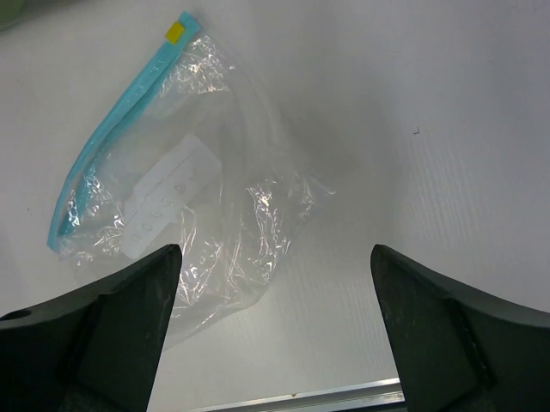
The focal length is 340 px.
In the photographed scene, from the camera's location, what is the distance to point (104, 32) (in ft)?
0.857

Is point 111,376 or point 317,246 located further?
point 317,246

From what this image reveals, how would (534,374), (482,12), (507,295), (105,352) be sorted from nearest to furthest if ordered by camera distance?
(534,374)
(105,352)
(482,12)
(507,295)

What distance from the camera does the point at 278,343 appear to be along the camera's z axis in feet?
0.917

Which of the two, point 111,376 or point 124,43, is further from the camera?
point 124,43

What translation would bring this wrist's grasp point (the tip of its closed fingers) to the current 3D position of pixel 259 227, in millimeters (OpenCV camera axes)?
(-13, -5, 117)

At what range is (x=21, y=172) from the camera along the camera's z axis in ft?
0.952

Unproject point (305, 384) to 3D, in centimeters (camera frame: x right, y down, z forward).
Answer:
(2.3, 14.7, 28.2)

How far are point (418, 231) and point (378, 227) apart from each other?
29 mm

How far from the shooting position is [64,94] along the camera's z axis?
27.4 cm

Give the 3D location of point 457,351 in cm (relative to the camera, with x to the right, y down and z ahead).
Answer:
(4.3, 3.4, 7.9)

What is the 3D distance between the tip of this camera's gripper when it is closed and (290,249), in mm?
117

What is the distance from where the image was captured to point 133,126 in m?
0.268

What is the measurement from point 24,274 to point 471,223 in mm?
382

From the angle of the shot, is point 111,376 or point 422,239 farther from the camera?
point 422,239

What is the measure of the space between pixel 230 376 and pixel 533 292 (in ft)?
0.814

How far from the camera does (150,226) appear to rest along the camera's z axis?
28.0cm

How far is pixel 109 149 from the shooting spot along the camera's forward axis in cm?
27.4

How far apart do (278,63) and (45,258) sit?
0.265m

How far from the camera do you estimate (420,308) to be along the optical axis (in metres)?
0.100

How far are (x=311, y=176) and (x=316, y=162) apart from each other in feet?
0.036

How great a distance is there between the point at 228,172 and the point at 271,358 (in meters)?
0.159

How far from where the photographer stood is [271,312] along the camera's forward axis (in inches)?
10.87

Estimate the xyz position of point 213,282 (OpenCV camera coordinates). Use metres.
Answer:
(-0.054, 0.061, 0.279)

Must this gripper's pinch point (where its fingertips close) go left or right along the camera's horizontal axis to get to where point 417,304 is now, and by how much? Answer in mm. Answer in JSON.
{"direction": "right", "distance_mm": 44}

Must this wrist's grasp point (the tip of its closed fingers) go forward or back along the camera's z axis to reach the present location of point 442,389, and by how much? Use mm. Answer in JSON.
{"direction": "back", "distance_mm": 62}

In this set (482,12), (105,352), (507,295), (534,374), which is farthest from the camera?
(507,295)
